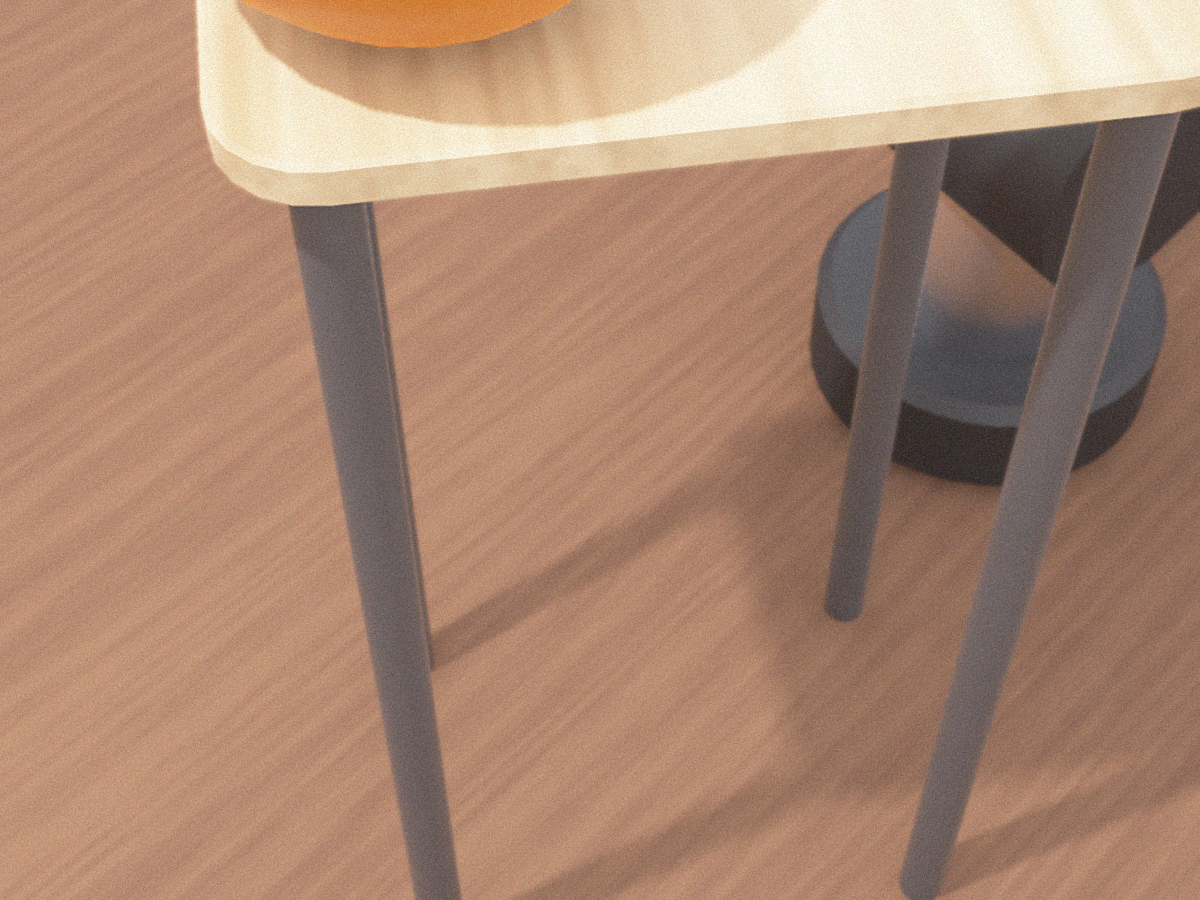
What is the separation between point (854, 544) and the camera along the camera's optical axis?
497 millimetres

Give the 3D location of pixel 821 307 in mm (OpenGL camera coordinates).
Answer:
(64, 41, -555)

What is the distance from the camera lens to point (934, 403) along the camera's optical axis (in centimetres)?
53.1

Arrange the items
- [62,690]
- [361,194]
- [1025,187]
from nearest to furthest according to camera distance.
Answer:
[361,194]
[1025,187]
[62,690]

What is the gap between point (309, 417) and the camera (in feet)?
1.874

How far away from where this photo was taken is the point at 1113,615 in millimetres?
527

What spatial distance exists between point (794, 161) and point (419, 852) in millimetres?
308

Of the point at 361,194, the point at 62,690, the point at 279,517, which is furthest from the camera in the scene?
the point at 279,517

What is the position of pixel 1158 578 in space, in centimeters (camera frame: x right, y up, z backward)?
(15.5, -3.6, -53.4)

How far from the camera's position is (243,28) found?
26.6 cm

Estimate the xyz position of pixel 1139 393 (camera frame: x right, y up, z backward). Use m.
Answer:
(0.154, 0.016, -0.548)

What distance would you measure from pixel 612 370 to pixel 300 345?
3.79 inches

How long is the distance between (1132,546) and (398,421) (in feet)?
0.741

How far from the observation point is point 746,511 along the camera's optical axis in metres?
0.549

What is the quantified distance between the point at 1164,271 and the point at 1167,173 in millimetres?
132

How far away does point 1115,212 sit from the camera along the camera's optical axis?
0.945ft

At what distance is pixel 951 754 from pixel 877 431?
0.083 m

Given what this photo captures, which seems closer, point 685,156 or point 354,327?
point 685,156

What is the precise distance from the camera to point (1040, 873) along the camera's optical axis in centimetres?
47.9

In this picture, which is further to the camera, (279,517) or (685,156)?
(279,517)

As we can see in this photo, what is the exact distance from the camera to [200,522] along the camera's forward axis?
1.796 feet

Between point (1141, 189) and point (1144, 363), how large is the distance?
0.267m

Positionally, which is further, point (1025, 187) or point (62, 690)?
point (62, 690)
